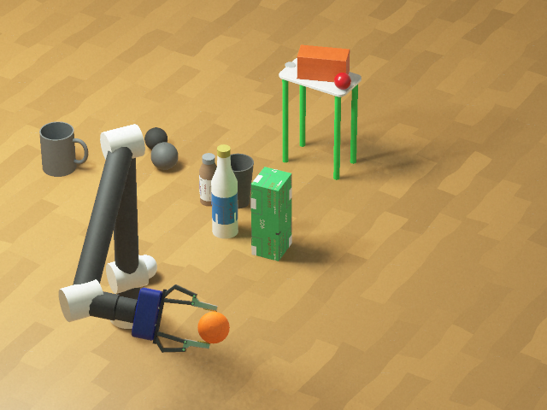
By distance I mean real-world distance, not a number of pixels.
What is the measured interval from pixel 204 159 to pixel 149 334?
2.952 feet

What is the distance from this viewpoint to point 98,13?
18.737 ft

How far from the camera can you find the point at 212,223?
15.973 ft

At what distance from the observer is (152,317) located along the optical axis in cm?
408.4

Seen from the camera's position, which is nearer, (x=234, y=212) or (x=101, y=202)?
(x=101, y=202)

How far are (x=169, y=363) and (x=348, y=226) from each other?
63.4 centimetres

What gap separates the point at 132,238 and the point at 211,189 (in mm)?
392

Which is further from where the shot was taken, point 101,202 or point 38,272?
point 38,272

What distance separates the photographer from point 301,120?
5132 millimetres

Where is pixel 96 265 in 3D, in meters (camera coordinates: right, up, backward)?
(-0.349, -0.118, -4.146)

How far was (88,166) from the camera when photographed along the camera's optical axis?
510.6 centimetres

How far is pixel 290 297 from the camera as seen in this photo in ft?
15.361

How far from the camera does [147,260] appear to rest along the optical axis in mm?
4708

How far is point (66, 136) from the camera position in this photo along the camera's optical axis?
16.711ft

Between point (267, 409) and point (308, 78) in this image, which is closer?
point (267, 409)

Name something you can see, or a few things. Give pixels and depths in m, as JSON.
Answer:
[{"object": "ball", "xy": [164, 155], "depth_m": 5.050}]

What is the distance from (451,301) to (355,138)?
583 mm

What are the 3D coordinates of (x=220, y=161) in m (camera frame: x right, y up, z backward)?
(-0.119, 0.099, -4.759)
